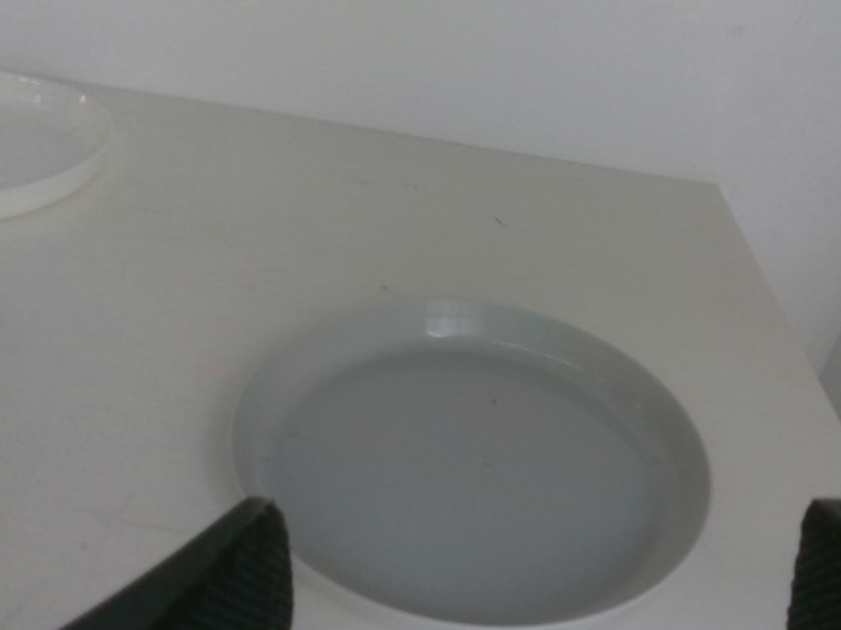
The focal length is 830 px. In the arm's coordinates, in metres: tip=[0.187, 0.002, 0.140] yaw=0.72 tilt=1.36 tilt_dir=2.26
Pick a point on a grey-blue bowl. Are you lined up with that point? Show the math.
Grey-blue bowl: at (465, 459)
Going straight down, the gripper lands: below the image
Offset right in the image ≈ -0.002 m
Offset up in the image ≈ 0.176 m
Image right, in the arm's axes = (cos(yaw), sin(yaw)) = (cos(0.72), sin(0.72)) = (0.752, 0.659)
Image up, in the arm's axes = (-sin(yaw), cos(yaw)) = (-0.659, 0.752)
Move = offset right × image right + offset up × image up = -0.002 × (0.752, 0.659) + 0.176 × (-0.659, 0.752) = (-0.117, 0.131) m
New position = tip + move = (0.187, 0.002) + (-0.117, 0.131) = (0.070, 0.133) m
Distance to move = √((-0.117)² + 0.131²) = 0.176 m
Lined up (within 0.02 m)? 0.176 ≥ 0.02, so no
